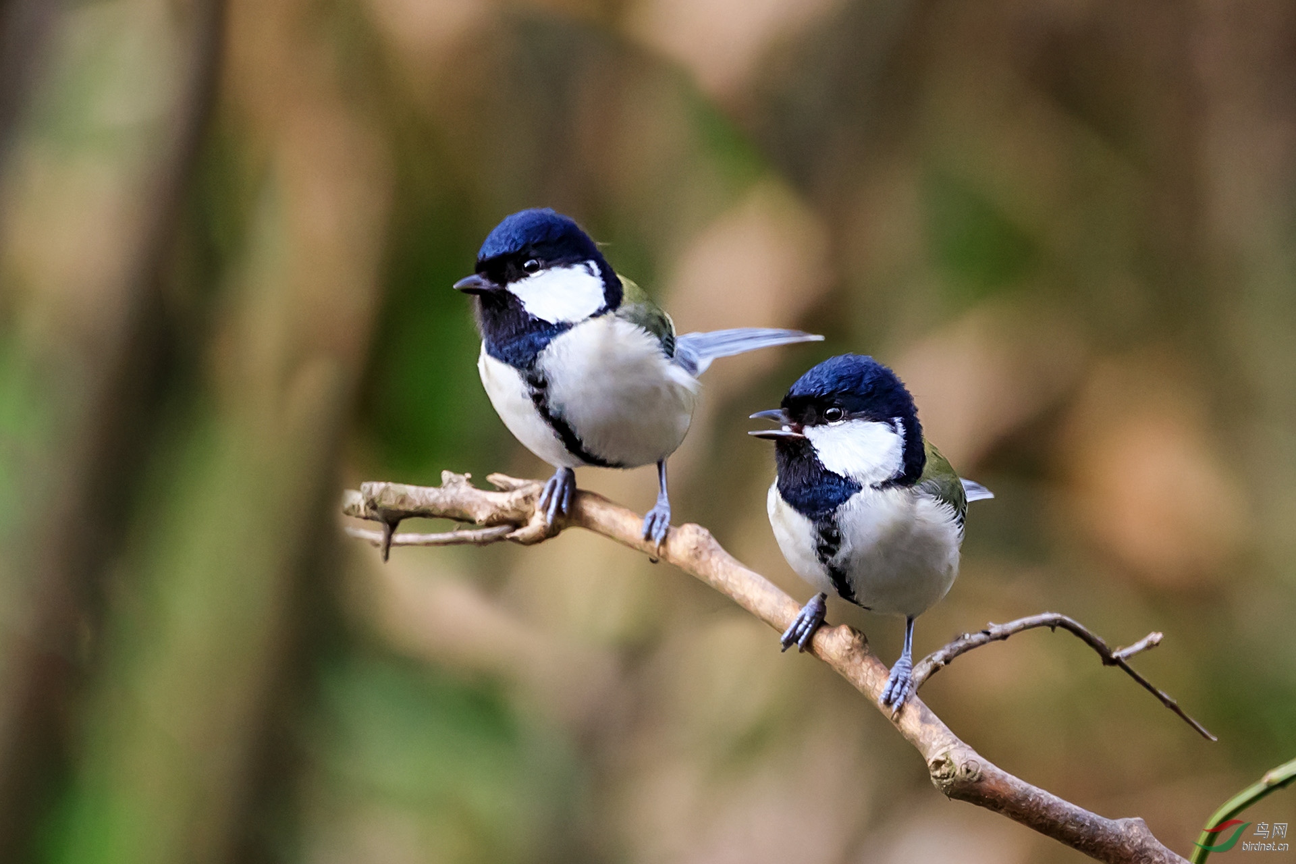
The perched bird at column 587, row 356 is approximately 4 centimetres in width.
Measured point to point, the bare twig at column 1069, row 627 and the perched bird at column 587, row 356 are 12 centimetres apart.
The camera sees the bare twig at column 1069, row 627 at a depth of 27 centimetres.
The range from the camera to the perched bird at column 587, row 356 is 33 centimetres.
